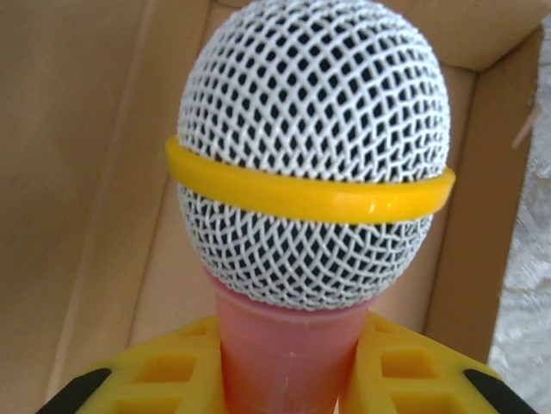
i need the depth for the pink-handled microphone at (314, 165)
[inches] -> About 2.0 in
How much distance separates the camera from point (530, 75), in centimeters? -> About 15.4 cm
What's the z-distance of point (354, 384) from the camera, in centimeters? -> About 5.8 cm
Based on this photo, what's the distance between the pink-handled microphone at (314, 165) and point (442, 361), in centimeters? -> About 4.6 cm
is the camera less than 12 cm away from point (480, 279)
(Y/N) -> N
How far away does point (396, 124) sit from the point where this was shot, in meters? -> About 0.051 m
